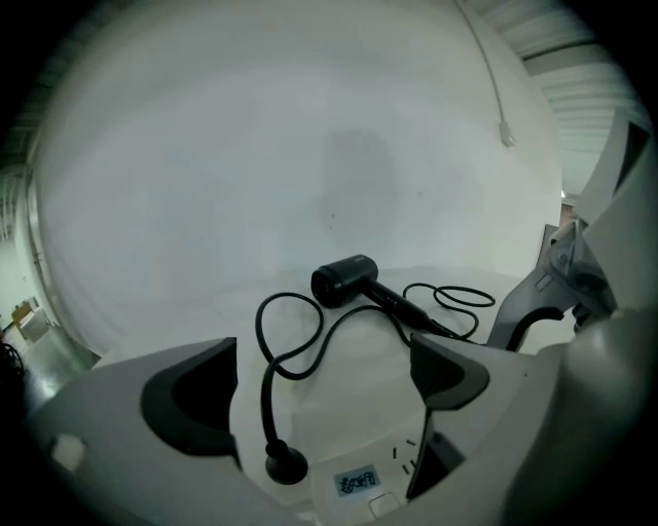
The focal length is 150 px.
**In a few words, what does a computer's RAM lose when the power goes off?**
The data stored in it

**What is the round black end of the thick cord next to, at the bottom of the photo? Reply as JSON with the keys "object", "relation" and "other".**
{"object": "round black end of the cord", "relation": "next to", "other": "white power strip with a label"}

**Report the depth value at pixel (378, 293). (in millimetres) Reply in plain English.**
Pixel (378, 293) lies at roughly 248 millimetres from the camera.

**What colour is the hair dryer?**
The hair dryer is black.

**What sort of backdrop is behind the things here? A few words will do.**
A plain white backdrop

